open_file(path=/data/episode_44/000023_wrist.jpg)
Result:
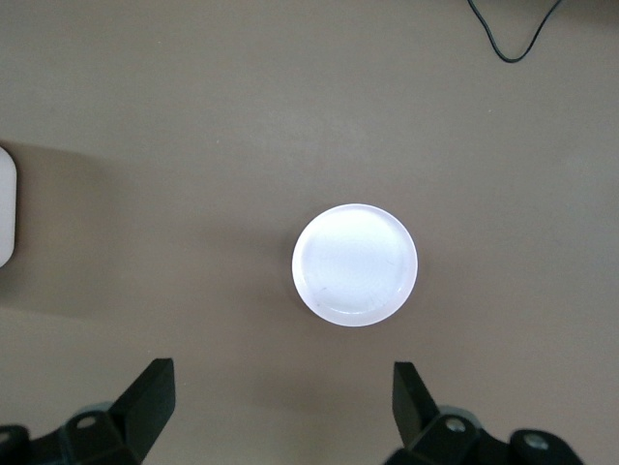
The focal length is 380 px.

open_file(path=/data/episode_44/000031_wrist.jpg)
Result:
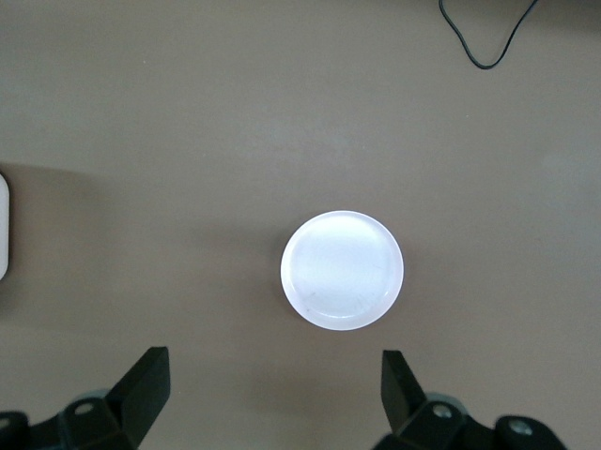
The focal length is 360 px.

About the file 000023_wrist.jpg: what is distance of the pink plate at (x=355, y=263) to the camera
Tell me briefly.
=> Looks like 569 mm.
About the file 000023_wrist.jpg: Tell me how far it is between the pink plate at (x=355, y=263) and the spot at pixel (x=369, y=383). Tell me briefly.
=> ~197 mm
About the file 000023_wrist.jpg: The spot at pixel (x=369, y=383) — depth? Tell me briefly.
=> 597 mm or so.
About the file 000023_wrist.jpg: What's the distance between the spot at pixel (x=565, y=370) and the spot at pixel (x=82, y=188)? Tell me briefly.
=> Straight line: 805 mm.
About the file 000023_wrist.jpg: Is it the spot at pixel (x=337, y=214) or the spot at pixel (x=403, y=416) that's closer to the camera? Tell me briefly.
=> The spot at pixel (x=403, y=416) is closer to the camera.
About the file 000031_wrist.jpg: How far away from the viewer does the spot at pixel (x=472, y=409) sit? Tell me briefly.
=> Its depth is about 588 mm.
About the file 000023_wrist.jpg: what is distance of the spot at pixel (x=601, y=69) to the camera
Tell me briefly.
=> Maybe 528 mm.
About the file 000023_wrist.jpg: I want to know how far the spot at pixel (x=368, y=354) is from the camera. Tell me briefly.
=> Roughly 591 mm from the viewpoint.
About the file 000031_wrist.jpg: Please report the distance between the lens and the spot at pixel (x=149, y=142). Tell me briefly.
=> That's 553 mm.
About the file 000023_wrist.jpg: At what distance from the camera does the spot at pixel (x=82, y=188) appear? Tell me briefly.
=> Roughly 569 mm from the viewpoint.
